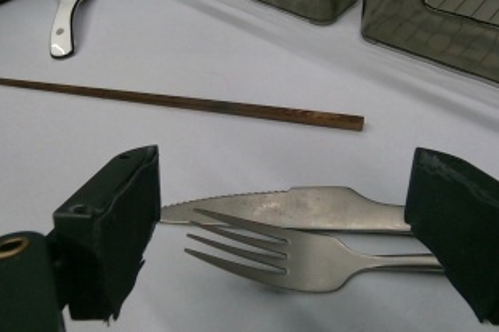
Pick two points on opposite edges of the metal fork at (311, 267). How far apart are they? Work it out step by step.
Physical size ≈ 2.2 cm
Endpoints: (307, 291), (318, 234)
Apparent size = √((318 - 307)² + (291 - 234)²) = 58 px
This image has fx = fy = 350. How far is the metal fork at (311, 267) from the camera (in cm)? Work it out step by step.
Distance = focal length × physical size / apparent size = 350 × 2.2 / 58 = 13.3 cm
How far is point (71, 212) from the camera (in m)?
0.06
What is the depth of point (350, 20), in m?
0.23
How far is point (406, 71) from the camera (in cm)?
19.2
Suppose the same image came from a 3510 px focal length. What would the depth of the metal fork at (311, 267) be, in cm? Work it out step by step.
Distance = focal length × physical size / apparent size = 3510 × 2.2 / 58 = 133.1 cm
